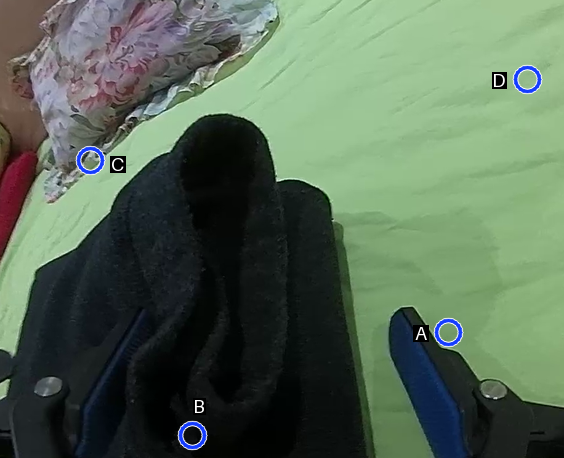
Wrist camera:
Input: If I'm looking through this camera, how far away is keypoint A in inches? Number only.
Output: 4.5
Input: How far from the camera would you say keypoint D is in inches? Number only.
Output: 5.8
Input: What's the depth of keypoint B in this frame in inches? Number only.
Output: 3.5
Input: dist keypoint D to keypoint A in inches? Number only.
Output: 5.1
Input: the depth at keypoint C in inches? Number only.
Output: 18.9
